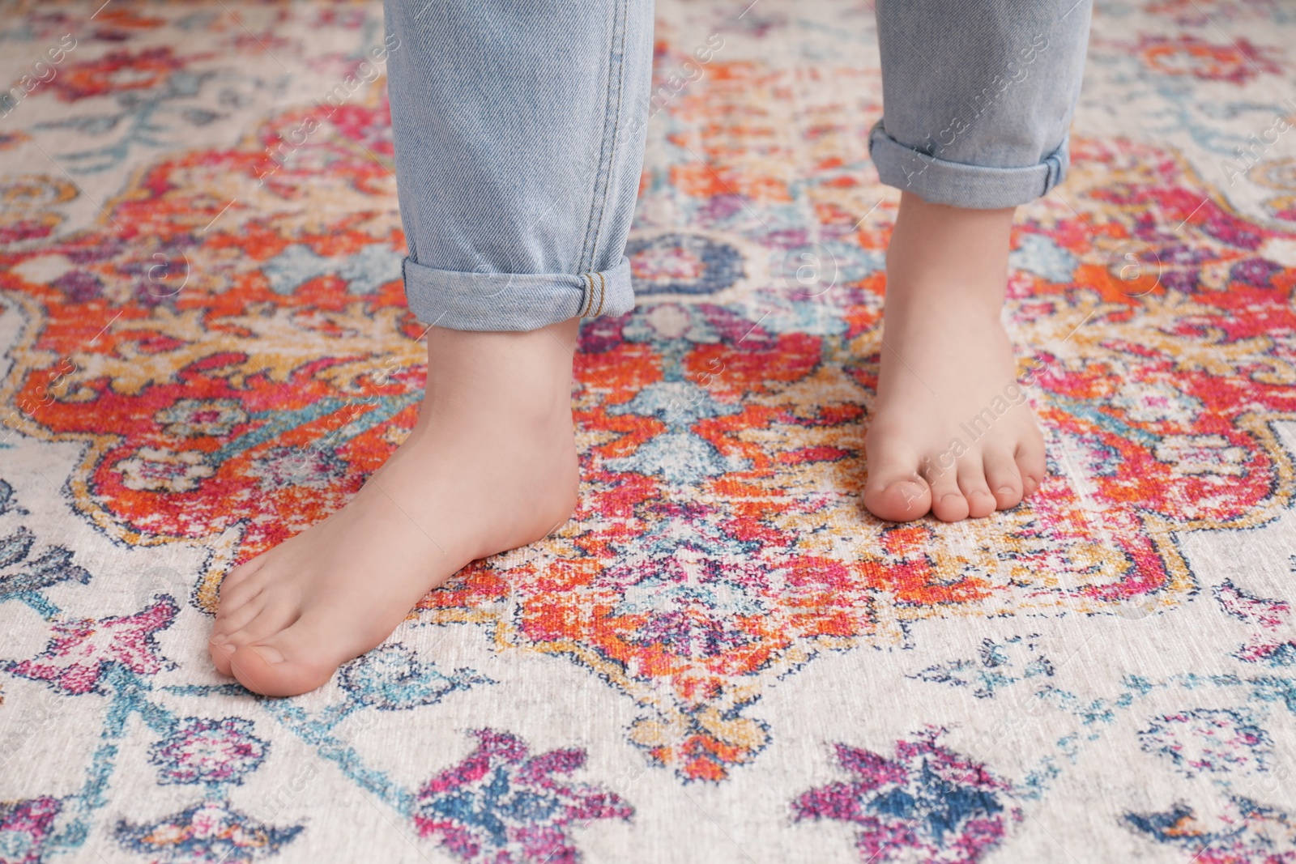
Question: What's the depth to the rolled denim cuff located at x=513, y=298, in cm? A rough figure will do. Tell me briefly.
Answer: The range from the camera to the rolled denim cuff located at x=513, y=298 is 87 cm.

